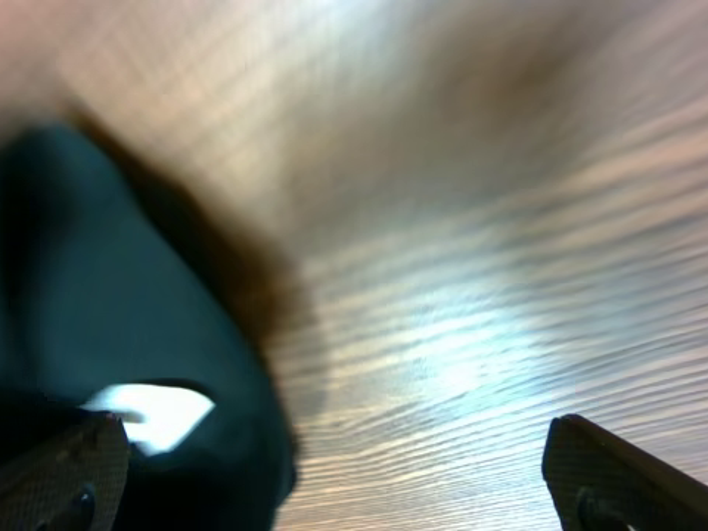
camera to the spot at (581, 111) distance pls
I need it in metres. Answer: Close to 0.140 m.
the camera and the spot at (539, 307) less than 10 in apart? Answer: yes
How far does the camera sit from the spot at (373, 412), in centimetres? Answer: Maybe 20.7 cm.
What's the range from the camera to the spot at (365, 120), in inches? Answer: It's about 5.9 in away.
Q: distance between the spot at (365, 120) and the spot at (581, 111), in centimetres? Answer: Best guess: 6.3 cm.
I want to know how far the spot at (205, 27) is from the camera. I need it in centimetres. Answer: 14.5 cm from the camera.
